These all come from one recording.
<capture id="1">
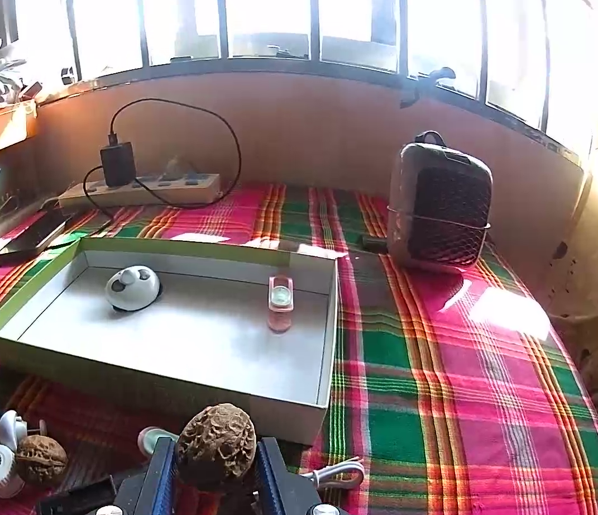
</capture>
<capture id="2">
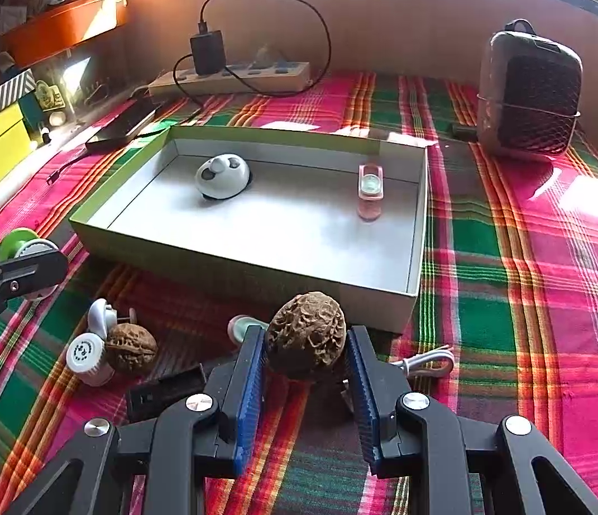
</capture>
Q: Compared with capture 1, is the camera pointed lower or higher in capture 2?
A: Lower
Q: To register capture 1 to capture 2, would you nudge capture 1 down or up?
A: Up
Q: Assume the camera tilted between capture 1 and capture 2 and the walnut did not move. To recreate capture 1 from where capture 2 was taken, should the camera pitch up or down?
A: Up
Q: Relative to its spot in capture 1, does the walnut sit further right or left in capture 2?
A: Right
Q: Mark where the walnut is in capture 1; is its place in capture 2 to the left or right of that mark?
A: Right
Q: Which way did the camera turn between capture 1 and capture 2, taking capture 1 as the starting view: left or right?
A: Left
